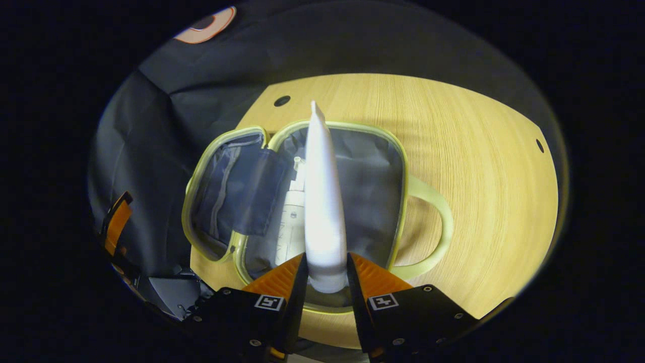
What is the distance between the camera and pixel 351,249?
Roughly 21.4 cm.
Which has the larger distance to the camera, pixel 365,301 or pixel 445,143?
Pixel 445,143.
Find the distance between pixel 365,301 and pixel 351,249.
Roughly 15.1 cm.
